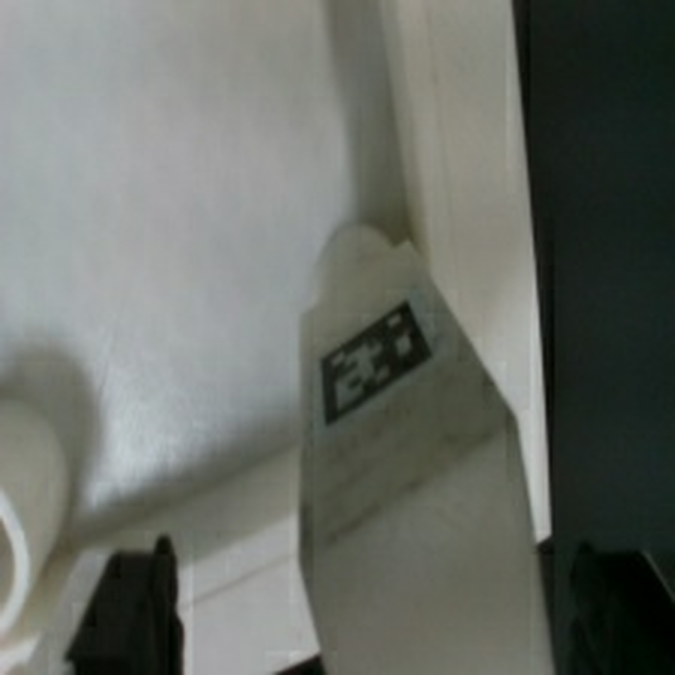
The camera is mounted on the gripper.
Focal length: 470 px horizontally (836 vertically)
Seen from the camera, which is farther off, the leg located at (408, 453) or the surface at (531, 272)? the surface at (531, 272)
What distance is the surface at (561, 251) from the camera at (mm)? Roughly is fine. about 156 millimetres
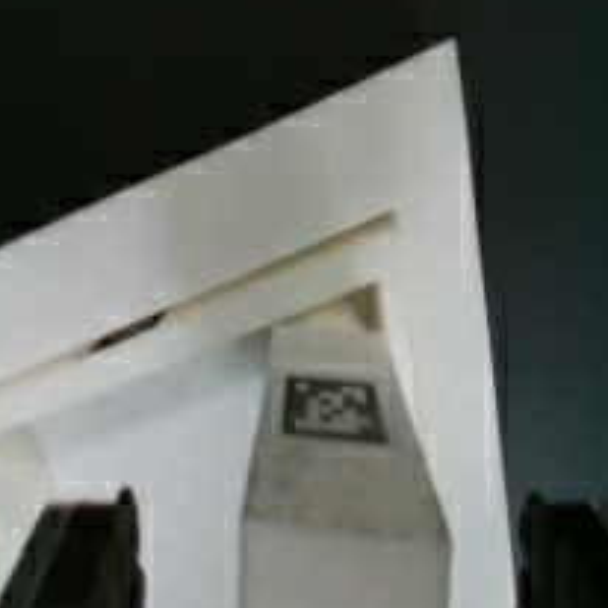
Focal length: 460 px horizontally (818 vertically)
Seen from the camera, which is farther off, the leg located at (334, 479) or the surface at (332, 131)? the surface at (332, 131)
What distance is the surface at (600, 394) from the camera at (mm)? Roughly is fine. about 155 millimetres
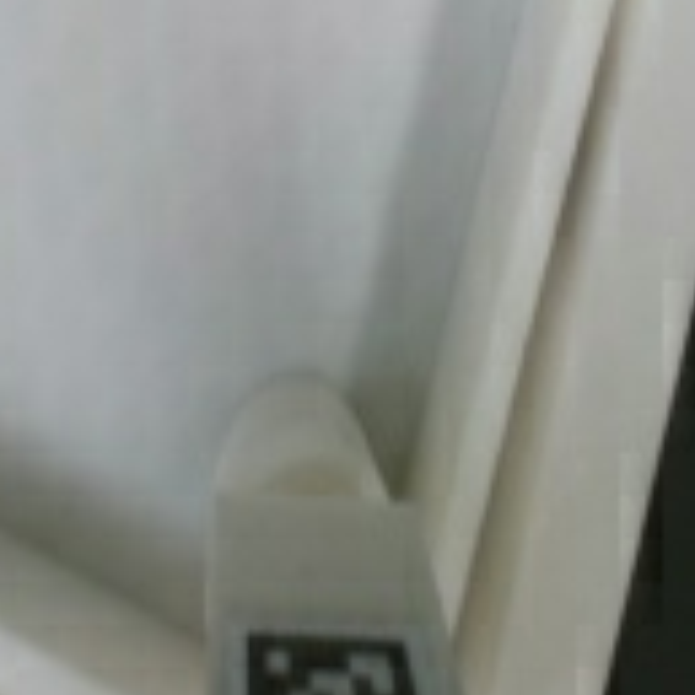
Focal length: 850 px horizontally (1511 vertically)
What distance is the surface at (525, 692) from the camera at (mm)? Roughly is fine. about 147 millimetres
